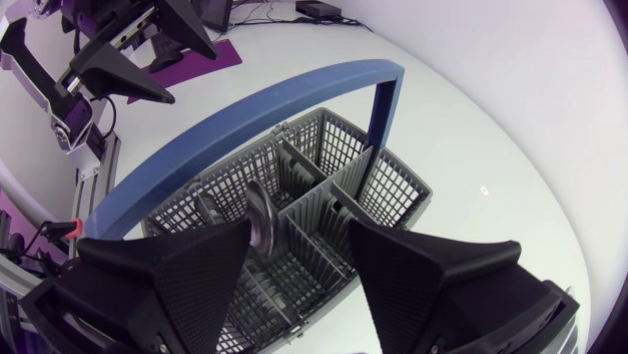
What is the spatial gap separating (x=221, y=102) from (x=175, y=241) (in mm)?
440

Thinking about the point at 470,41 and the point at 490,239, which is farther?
the point at 470,41

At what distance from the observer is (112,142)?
317 millimetres

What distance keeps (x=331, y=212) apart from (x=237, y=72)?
0.468m

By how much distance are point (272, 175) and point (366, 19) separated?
86.7 cm

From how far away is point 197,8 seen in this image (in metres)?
0.810

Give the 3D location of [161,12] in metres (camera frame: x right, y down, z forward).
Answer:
(-0.129, -0.139, 0.123)

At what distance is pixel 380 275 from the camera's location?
0.081m

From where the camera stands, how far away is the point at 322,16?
2.611 feet

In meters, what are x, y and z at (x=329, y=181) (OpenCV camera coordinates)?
(0.013, 0.003, 0.191)

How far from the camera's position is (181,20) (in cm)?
12.8

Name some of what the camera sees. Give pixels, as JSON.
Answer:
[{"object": "spoon", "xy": [258, 217]}]

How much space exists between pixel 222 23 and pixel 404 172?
85.0cm

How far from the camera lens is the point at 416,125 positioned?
16.59 inches

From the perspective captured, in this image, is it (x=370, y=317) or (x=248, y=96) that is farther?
(x=370, y=317)

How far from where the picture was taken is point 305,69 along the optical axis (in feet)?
1.727

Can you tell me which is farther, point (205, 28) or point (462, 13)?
point (205, 28)

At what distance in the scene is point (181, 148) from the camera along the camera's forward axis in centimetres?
7.5
